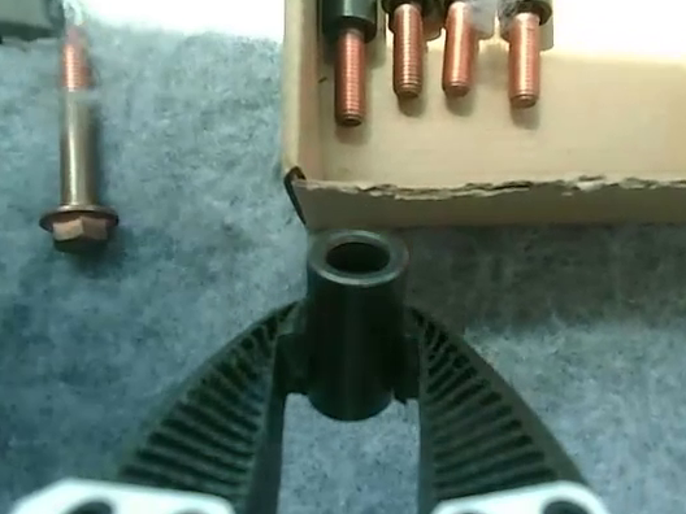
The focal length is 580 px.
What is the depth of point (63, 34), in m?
0.191
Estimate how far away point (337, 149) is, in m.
0.186
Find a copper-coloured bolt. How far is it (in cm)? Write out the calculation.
Position in the image: (522, 31)
Endpoints: (524, 13), (524, 107)
Span in pixels = 107 - 13 = 94 px
Real span ≈ 3.0 cm
Distance = focal length * real span / span in pixels = 580 * 3.0 / 94 = 18.5 cm
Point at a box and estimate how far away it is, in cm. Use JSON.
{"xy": [656, 125], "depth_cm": 19.4}
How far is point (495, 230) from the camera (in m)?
0.182
